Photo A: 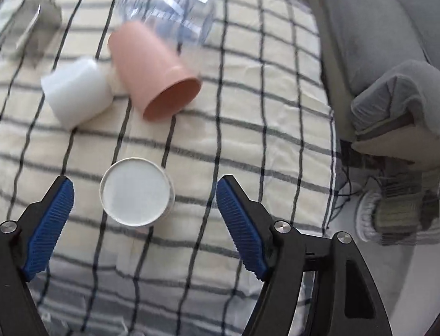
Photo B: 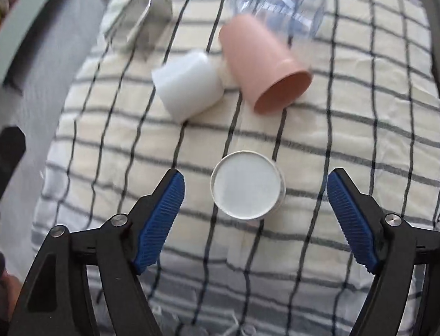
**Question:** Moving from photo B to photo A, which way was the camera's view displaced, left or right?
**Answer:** Right.

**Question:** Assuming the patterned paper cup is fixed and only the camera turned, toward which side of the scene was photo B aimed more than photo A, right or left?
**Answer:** Left.

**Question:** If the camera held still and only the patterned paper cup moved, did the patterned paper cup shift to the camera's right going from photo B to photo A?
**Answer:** No.

